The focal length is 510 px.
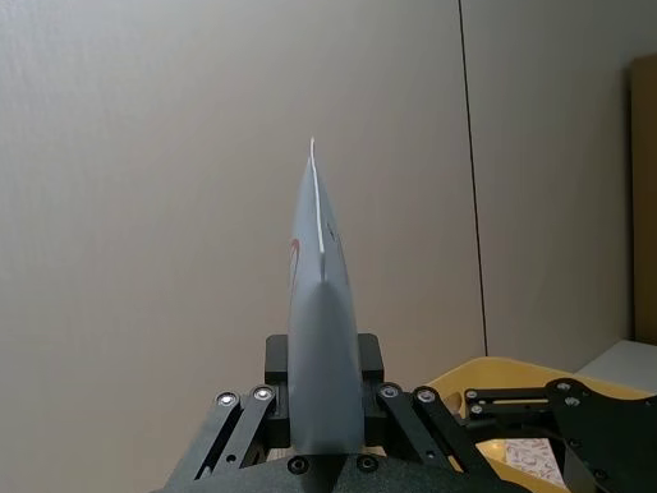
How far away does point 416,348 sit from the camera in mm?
611

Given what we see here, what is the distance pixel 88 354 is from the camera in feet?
1.225

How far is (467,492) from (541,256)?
724 mm

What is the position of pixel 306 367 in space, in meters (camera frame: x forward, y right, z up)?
(0.136, -0.006, -0.033)

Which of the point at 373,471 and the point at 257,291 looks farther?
the point at 257,291

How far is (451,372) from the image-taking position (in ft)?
2.146

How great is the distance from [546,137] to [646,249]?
13.96 inches

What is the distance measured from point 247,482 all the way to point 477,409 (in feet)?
0.504

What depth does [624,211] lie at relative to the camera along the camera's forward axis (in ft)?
3.129

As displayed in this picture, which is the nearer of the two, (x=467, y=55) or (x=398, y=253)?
(x=398, y=253)

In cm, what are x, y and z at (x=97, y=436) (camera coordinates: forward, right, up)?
(38.0, -18.0, -14.8)

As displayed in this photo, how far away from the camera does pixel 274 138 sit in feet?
1.538

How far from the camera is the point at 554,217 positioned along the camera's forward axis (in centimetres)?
79.3

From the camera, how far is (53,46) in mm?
350

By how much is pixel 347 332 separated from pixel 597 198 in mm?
879

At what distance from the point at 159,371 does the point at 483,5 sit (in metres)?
0.582

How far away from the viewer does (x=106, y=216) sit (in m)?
0.379

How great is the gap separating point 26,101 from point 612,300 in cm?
97.7

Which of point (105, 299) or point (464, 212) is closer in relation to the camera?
point (105, 299)

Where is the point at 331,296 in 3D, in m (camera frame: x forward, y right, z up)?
(0.132, 0.001, -0.013)

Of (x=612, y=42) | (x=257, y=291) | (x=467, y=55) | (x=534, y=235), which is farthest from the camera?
(x=612, y=42)

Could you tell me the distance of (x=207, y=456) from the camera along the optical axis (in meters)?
0.138

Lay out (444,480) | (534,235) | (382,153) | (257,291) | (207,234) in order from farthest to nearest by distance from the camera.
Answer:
(534,235) → (382,153) → (257,291) → (207,234) → (444,480)
